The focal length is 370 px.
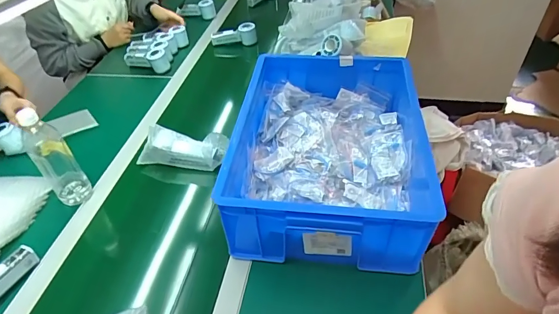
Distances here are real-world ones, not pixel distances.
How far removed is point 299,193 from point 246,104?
8.86 inches

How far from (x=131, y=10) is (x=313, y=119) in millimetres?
983

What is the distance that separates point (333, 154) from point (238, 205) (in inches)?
10.80

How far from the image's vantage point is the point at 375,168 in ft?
2.42

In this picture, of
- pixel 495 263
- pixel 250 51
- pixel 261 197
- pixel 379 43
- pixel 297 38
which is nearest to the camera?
pixel 495 263

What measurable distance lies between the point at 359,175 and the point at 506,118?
1.01 metres

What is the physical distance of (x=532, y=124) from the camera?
1401 millimetres

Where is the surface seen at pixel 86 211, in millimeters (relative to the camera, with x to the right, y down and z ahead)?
(-416, 118, 802)

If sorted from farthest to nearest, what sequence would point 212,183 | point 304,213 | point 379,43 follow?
point 379,43 → point 212,183 → point 304,213

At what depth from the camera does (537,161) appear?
1.30 m

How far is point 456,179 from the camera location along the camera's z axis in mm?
1252

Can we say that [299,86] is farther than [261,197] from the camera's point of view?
Yes

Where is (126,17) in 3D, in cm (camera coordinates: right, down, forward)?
(-57.1, -52.0, 139.2)

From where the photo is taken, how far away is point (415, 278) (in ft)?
2.06

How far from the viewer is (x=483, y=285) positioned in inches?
14.30

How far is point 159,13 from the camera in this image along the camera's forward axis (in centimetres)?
129.8

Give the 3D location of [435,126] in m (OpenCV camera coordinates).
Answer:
(0.439, -0.086, 1.053)

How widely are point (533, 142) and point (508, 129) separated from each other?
0.311ft

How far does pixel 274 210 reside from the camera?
1.827 feet

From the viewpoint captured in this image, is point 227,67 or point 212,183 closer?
point 212,183

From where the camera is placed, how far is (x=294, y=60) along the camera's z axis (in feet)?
2.86

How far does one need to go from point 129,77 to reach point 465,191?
1151 mm

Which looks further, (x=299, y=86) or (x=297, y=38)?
(x=297, y=38)
